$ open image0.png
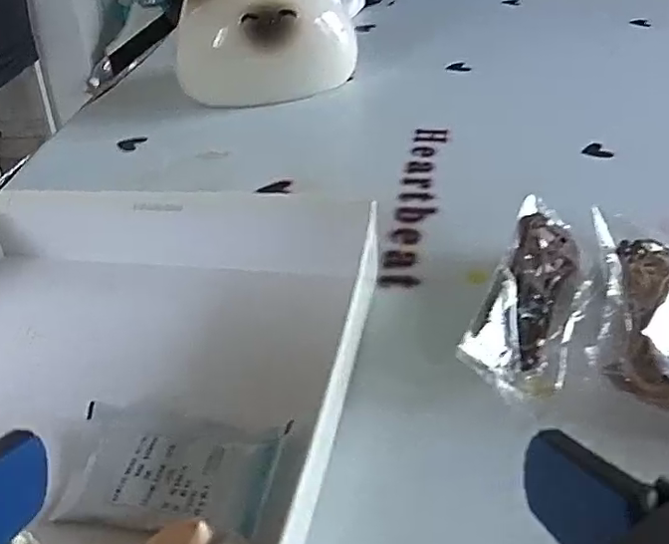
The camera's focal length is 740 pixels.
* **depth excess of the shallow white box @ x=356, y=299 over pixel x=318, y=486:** 4.9 centimeters.
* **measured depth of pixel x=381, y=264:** 45.8 centimeters.
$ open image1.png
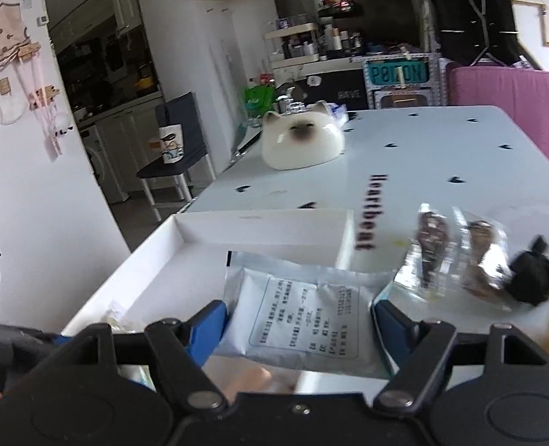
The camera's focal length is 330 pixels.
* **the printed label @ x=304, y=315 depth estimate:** 13.0 centimeters.
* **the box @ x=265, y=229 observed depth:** 43.8 centimeters.
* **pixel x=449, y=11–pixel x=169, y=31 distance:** 178.8 centimeters.
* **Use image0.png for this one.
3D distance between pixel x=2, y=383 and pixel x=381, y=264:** 23.7 centimeters.
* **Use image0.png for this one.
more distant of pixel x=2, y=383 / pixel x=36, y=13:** Pixel x=36, y=13.
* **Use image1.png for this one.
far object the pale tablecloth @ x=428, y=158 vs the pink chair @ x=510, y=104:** The pink chair.
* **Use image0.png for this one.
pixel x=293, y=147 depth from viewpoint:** 60.2 centimeters.
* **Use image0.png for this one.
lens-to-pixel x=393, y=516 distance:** 30.4 centimeters.
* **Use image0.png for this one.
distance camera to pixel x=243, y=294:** 43.7 centimeters.
